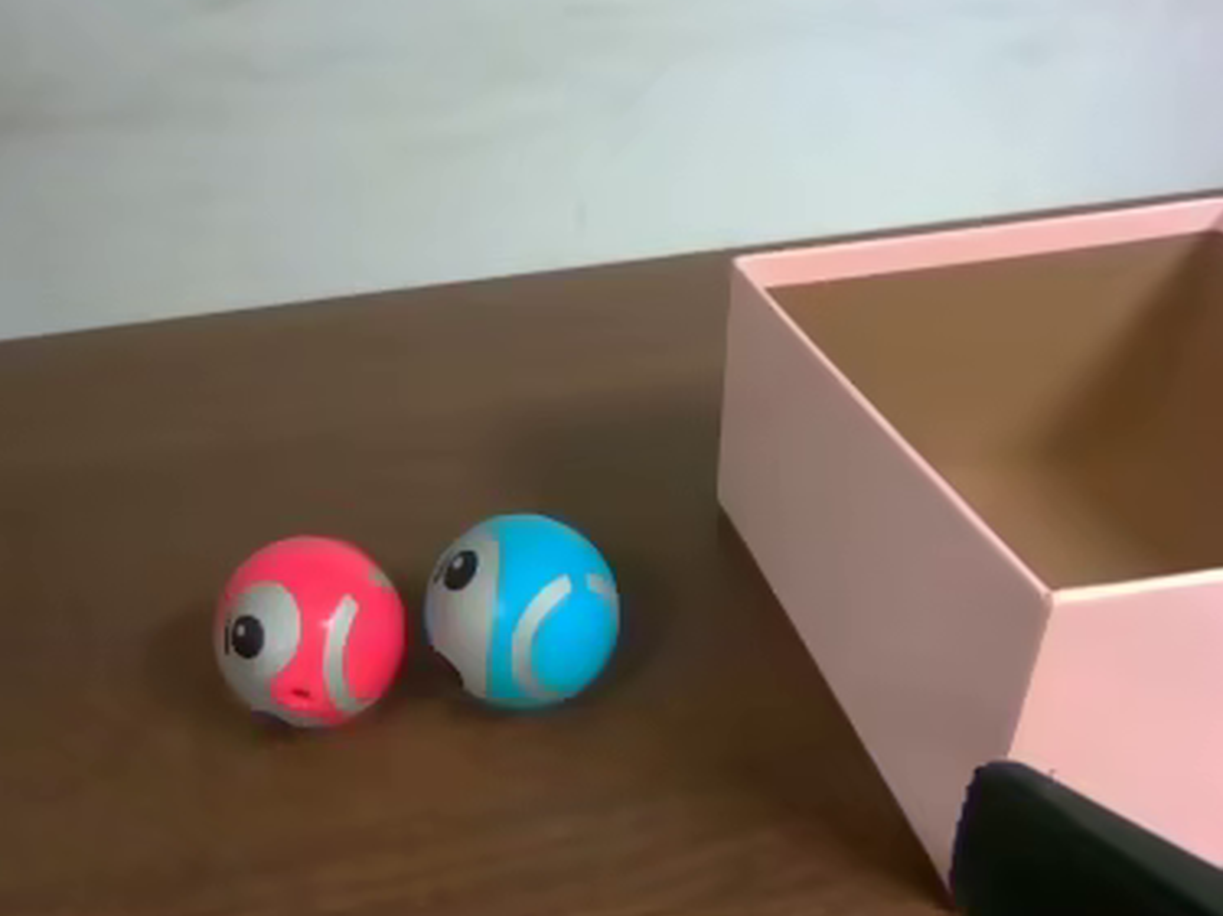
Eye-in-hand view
**width of the blue face ball? (Unit: centimetres) Just the number.**
6

